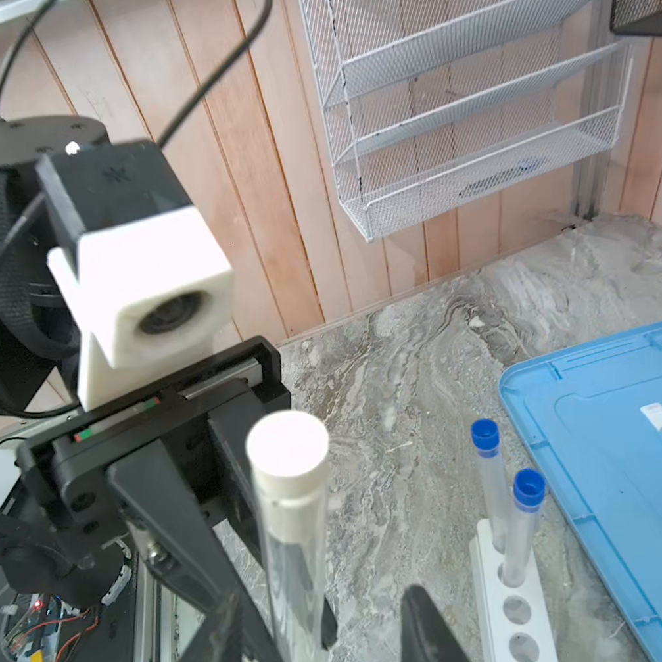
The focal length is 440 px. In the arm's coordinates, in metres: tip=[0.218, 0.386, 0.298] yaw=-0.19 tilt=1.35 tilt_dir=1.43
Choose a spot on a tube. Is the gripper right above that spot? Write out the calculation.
Tube: pixel (528, 487)
Where the gripper would land: below the picture
Gap right in the picture ≈ 0.085 m
Gap up in the picture ≈ 0.098 m
Picture right, in the arm's axes = (cos(yaw), sin(yaw)) = (cos(-0.19), sin(-0.19)) = (0.982, -0.189)
Picture up, in the arm's axes = (-sin(yaw), cos(yaw)) = (0.189, 0.982)
Move = gap right × picture right + gap up × picture up = 0.085 × (0.982, -0.189) + 0.098 × (0.189, 0.982) = (0.102, 0.080) m
Goal = tip + move = (0.218, 0.386) + (0.102, 0.080) = (0.320, 0.466) m
Length of the move = √(0.102² + 0.080²) = 0.130 m
Lined up (within 0.02 m)? 0.130 ≥ 0.02, so no
